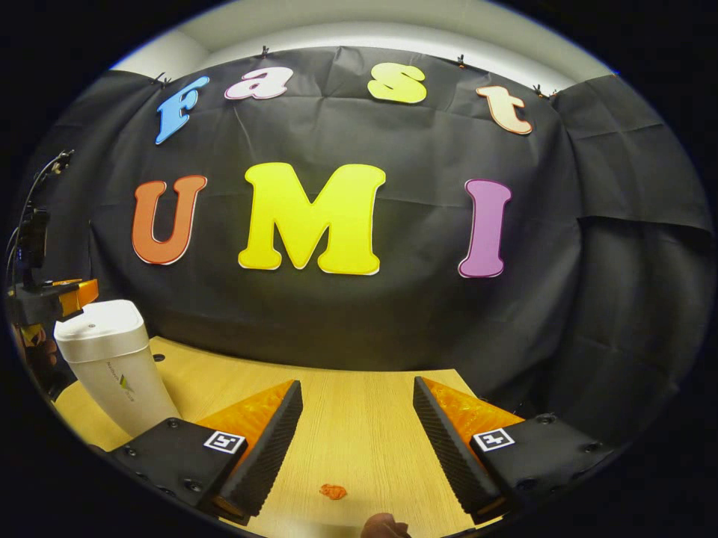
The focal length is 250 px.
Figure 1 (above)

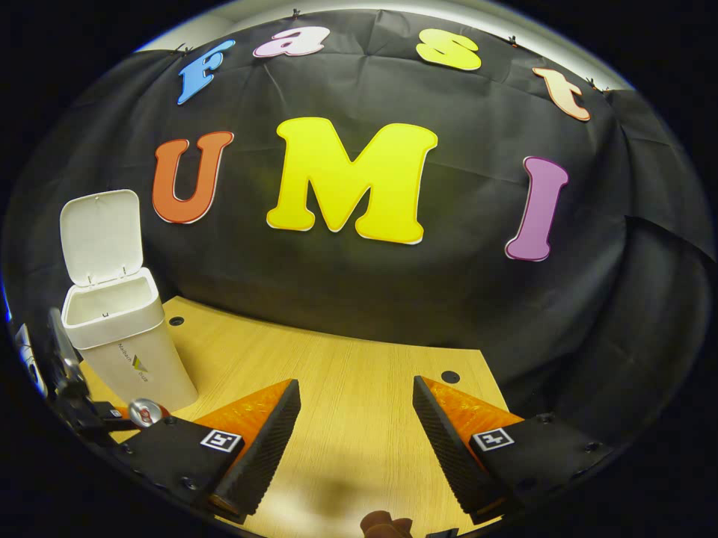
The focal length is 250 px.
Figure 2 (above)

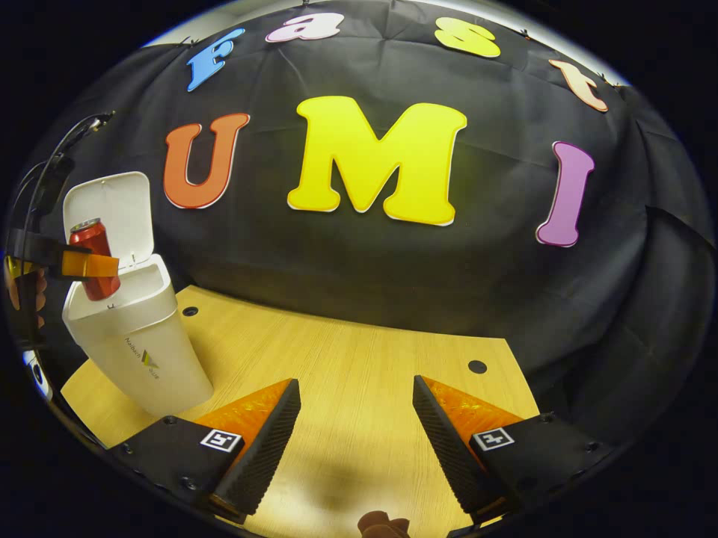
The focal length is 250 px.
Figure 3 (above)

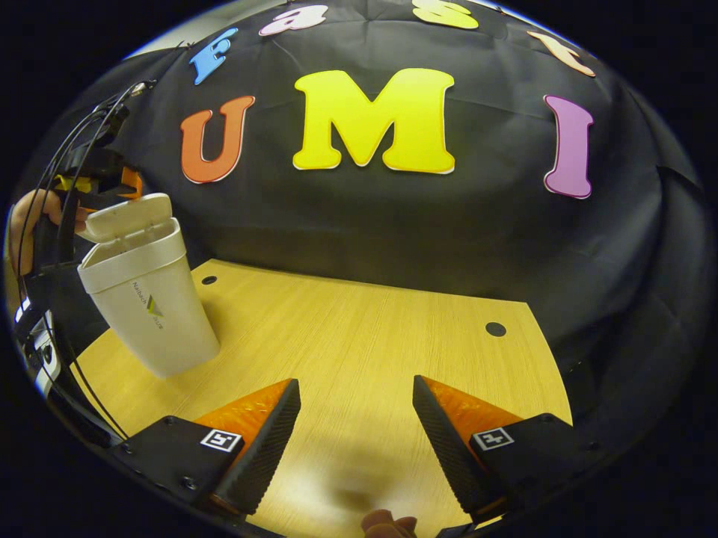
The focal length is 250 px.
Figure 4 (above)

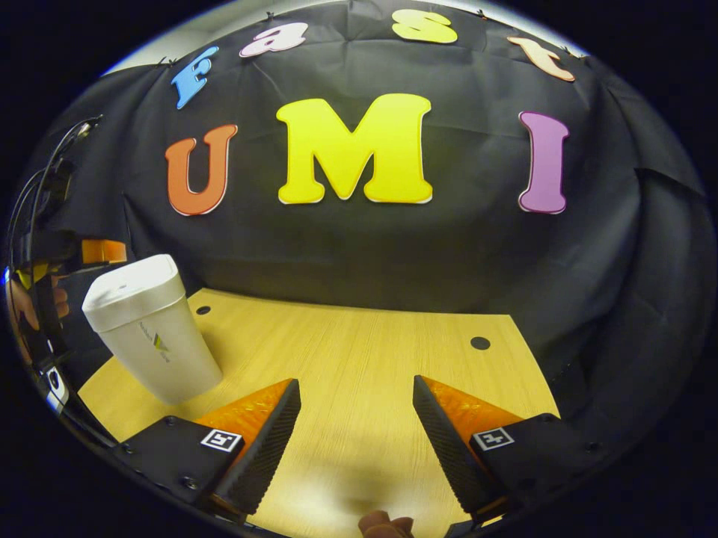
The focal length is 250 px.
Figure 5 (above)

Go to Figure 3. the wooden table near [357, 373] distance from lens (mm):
484
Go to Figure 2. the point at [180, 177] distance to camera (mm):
504
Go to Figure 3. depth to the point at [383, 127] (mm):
414
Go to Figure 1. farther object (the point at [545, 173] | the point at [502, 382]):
point at [502, 382]
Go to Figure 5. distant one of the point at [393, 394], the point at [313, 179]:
point at [313, 179]
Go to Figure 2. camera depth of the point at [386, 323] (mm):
641
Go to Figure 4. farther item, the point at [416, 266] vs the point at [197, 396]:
point at [416, 266]
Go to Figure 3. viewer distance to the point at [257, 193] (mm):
500
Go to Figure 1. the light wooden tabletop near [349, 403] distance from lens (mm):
509
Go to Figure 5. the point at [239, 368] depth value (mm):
449
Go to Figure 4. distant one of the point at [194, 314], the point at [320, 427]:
point at [194, 314]
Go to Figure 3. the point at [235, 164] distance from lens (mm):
474
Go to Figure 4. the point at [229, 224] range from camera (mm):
643
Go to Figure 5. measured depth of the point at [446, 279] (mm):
587
